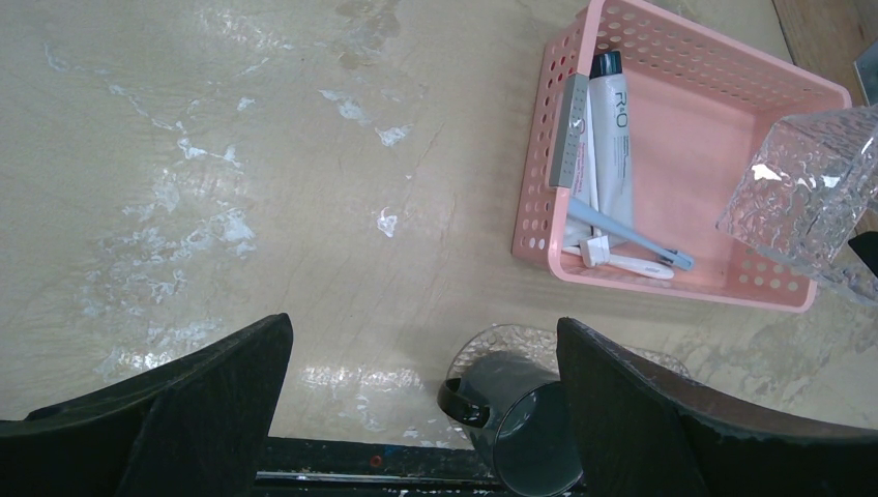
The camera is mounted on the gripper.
### Please report the distance between the lens and the dark mug.
12.5 in, roughly.

### Is the dark mug on the gripper's right or left side?
right

### Is the pink basket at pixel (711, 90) leftward or rightward of the gripper?
The answer is right.

### How far does the arm still need to advance before the fingertips are even with the pink basket?
Approx. 12.9 in.

